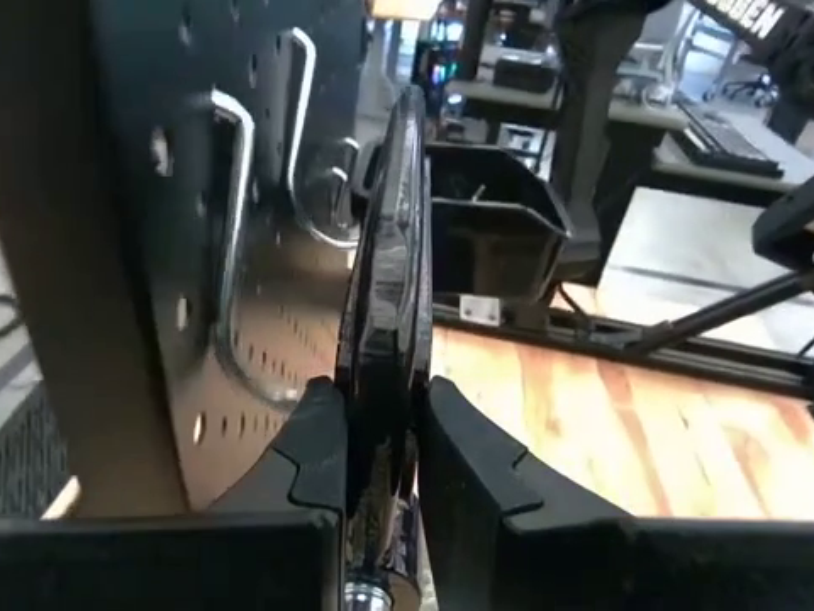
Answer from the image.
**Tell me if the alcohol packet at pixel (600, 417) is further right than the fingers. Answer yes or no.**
Not in frame.

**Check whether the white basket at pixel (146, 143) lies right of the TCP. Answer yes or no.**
Not in the image.

